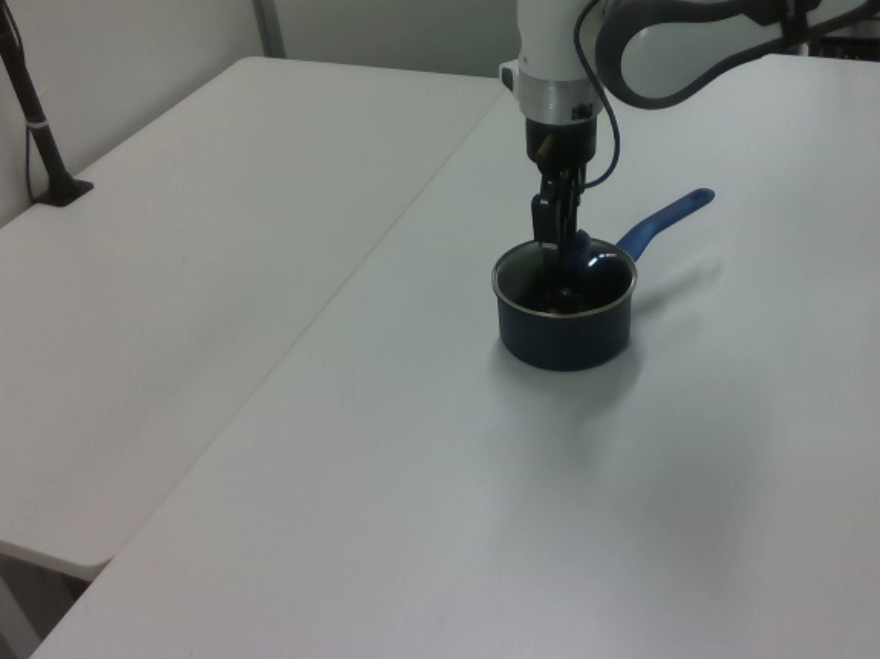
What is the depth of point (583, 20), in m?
0.863
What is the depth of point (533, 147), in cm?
96.3
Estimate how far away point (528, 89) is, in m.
0.919
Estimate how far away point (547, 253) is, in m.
1.024
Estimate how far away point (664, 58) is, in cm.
78.1
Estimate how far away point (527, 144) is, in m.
0.973
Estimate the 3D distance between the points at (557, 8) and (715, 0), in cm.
14.9
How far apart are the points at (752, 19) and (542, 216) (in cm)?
29.4
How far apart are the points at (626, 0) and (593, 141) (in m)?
0.187
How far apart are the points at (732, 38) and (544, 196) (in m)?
0.261
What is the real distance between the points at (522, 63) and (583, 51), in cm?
6.4
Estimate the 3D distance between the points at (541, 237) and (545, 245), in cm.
2.7
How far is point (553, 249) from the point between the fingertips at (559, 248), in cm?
4.9
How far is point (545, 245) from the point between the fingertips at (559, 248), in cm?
5.2
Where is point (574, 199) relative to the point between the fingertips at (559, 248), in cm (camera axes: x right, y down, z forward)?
1.6, -5.4, -1.7
